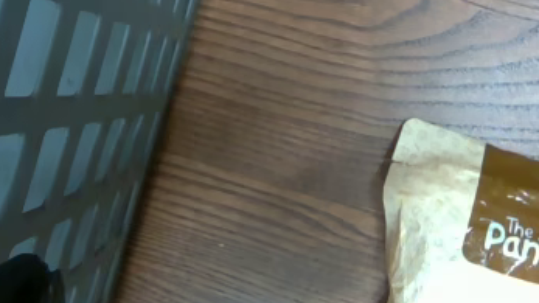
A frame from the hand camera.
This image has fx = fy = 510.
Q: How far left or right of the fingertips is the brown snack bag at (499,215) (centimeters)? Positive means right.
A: 9.8
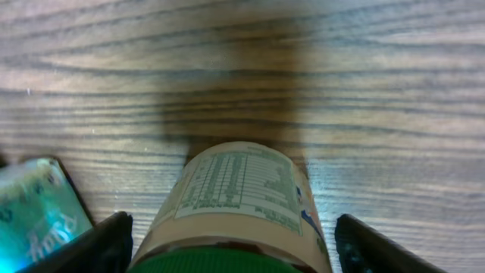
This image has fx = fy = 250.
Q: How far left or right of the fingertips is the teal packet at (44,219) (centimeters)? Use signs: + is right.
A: -9.4
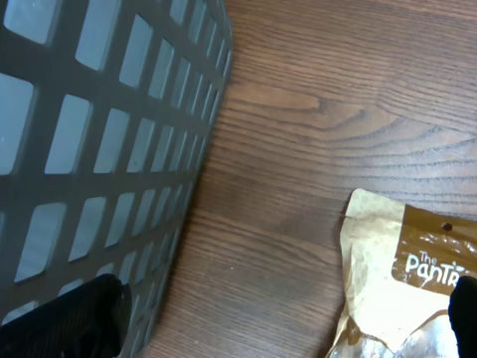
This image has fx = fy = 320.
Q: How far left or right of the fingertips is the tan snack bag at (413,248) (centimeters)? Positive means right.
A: 10.1
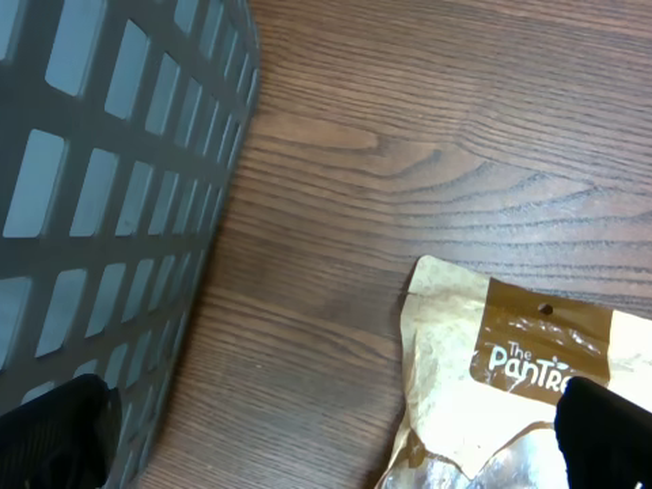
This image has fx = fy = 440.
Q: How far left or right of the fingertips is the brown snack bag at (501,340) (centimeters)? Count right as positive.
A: 9.8
